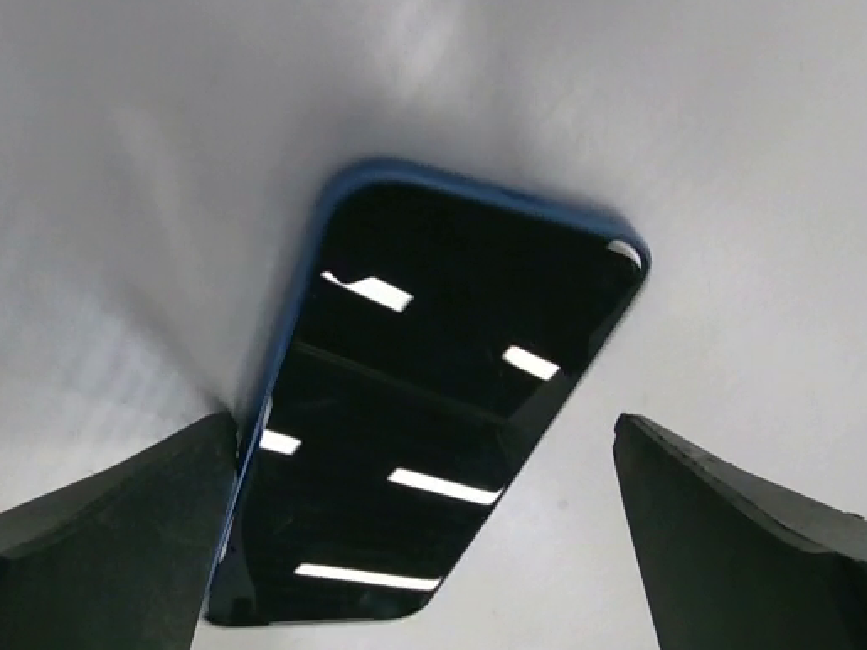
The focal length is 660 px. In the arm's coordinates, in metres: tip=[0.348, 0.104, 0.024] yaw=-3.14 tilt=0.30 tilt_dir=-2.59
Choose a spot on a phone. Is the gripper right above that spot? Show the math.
Phone: at (428, 394)
Where the gripper would land: (418, 411)
Gap right in the picture ≈ 0.002 m
Gap up in the picture ≈ 0.004 m
Picture right, in the arm's axes = (cos(yaw), sin(yaw)) = (cos(-3.14), sin(-3.14)) = (-1.000, -0.002)
Picture up, in the arm's axes = (-sin(yaw), cos(yaw)) = (0.002, -1.000)
Move = gap right × picture right + gap up × picture up = 0.002 × (-1.000, -0.002) + 0.004 × (0.002, -1.000) = (-0.002, -0.004) m
New position = tip + move = (0.348, 0.104) + (-0.002, -0.004) = (0.346, 0.100) m
Length of the move = √((-0.002)² + (-0.004)²) = 0.004 m
Lined up (within 0.02 m)? 0.004 < 0.02, so yes
